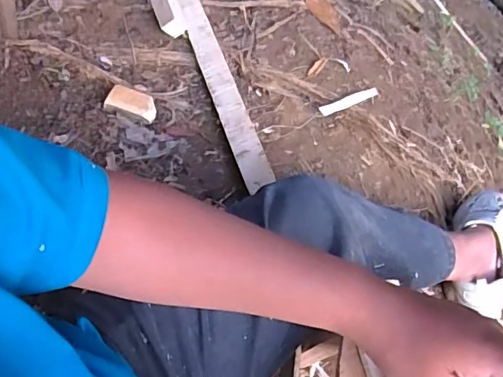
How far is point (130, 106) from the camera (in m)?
0.814
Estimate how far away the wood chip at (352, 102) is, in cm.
96.1
